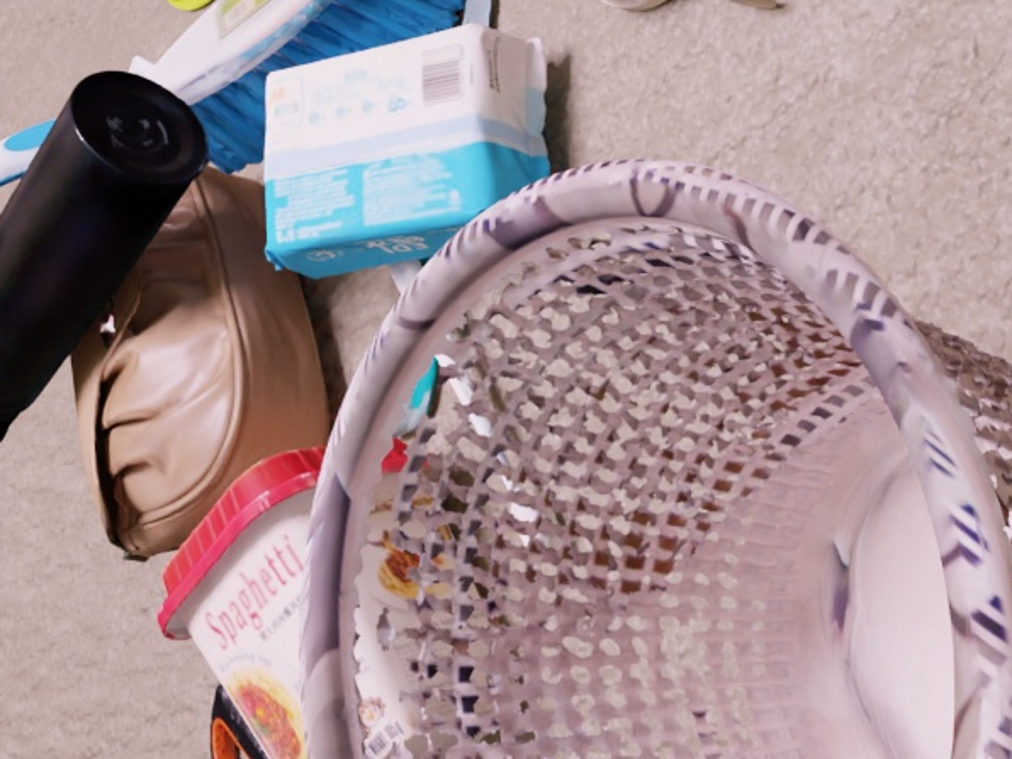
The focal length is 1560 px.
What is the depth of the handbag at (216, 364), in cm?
80.8
